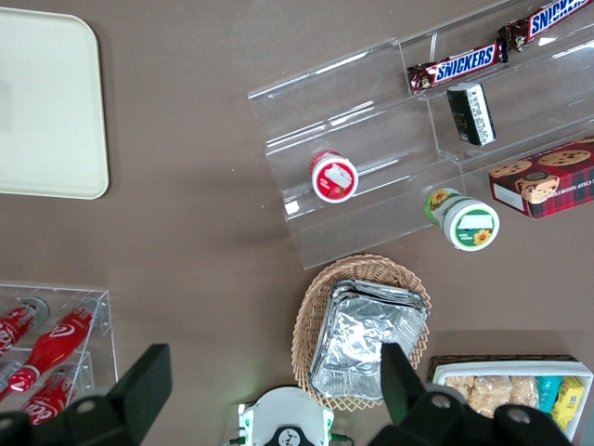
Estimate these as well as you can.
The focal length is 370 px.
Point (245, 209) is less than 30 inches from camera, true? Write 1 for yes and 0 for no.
1
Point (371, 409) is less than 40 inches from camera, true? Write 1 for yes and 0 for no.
1
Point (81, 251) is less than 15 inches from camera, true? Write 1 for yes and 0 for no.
0
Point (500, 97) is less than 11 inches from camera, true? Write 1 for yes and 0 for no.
0
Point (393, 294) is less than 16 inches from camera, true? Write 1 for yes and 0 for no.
0
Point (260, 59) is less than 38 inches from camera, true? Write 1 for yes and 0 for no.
1
